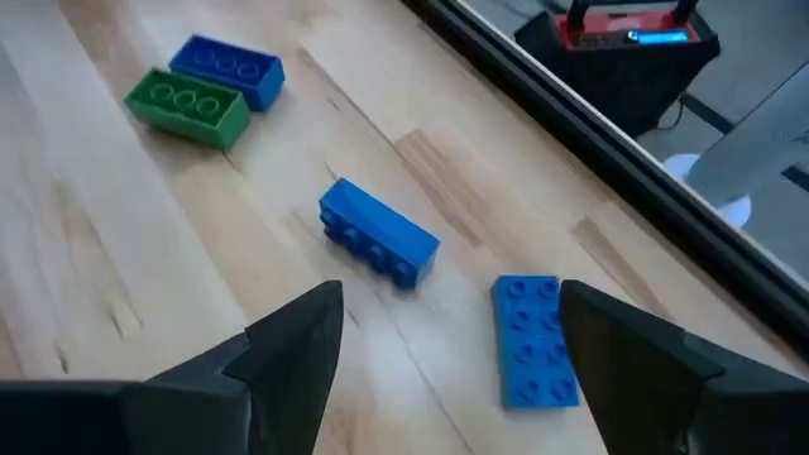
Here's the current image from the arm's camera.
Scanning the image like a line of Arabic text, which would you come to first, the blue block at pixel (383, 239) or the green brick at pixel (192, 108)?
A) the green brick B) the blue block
B) the blue block
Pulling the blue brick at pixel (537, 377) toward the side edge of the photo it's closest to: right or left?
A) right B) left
A) right
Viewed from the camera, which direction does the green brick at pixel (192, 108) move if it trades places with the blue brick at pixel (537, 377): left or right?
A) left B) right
B) right
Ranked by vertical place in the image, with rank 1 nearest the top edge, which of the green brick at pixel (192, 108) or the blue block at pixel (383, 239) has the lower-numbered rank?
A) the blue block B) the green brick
B) the green brick
